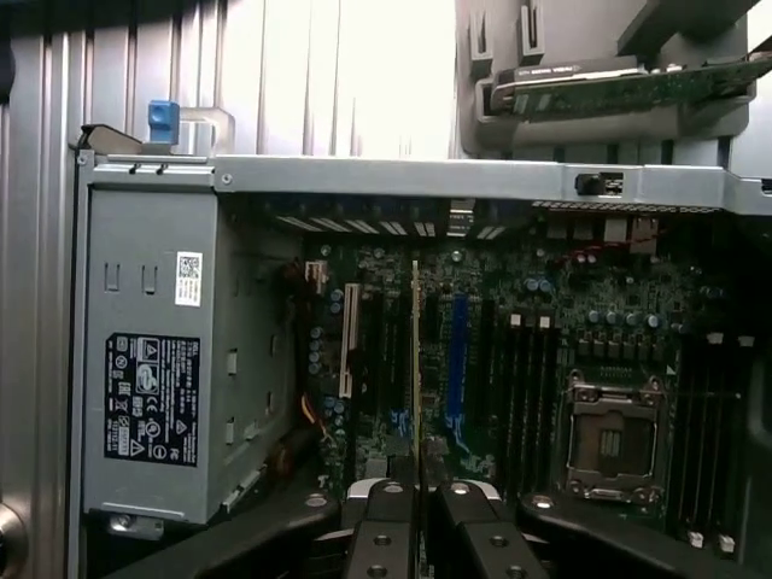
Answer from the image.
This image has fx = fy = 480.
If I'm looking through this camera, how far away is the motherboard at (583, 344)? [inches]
13.5
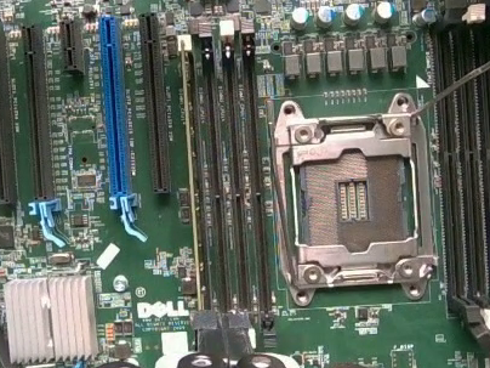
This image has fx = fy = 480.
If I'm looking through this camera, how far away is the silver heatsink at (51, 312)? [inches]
9.5
